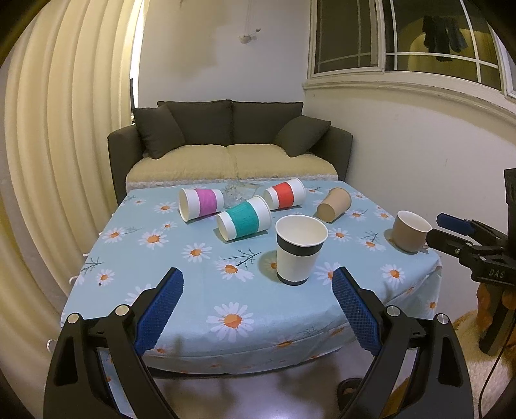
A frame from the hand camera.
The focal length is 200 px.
If the teal-banded cup near (x=251, y=217) shifted slightly right in the frame, would the horizontal distance between the teal-banded cup near (x=251, y=217) and the brown paper cup near (x=335, y=204) shrink?
yes
Dragging a cursor across the photo from the right edge to the left edge, which would it pass first, the brown paper cup near (x=335, y=204) or the teal-banded cup near (x=251, y=217)?
the brown paper cup
